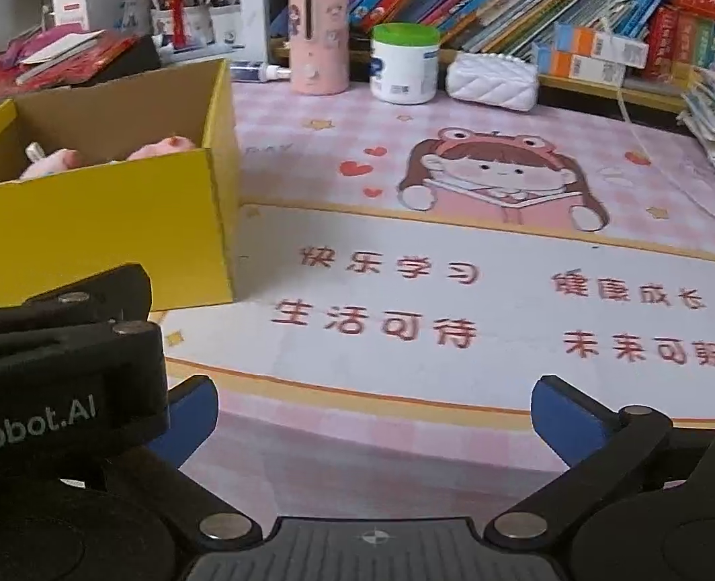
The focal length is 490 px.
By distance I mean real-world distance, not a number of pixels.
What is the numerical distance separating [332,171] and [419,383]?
0.27 meters

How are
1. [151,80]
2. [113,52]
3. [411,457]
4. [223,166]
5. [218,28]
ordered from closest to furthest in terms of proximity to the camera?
1. [411,457]
2. [223,166]
3. [151,80]
4. [113,52]
5. [218,28]

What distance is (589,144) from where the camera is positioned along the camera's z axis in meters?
0.58

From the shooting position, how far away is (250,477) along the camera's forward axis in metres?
0.32

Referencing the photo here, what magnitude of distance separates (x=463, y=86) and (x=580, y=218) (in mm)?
300

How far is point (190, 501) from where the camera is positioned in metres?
0.06

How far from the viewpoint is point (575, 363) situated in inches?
12.21

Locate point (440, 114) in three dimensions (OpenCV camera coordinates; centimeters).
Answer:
(11.0, -23.3, 63.0)

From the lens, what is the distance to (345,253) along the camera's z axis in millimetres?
398

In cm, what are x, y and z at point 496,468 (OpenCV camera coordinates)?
(7.6, 9.9, 25.7)

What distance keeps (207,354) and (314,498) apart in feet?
0.39

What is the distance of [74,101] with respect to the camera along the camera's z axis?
419 mm

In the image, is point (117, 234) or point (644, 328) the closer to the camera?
point (117, 234)

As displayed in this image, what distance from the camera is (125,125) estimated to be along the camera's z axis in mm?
449

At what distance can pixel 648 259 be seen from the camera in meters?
0.40

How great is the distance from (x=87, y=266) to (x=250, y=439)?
0.16 m

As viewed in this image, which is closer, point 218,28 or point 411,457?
point 411,457

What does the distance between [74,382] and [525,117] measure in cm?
68.1

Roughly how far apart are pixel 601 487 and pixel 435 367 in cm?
24.6

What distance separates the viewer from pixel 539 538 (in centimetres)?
5.5

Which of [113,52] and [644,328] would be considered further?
[113,52]

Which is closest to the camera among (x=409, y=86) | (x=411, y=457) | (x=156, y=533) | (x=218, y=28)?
(x=156, y=533)

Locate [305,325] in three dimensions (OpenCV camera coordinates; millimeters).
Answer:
(-35, 24, 338)
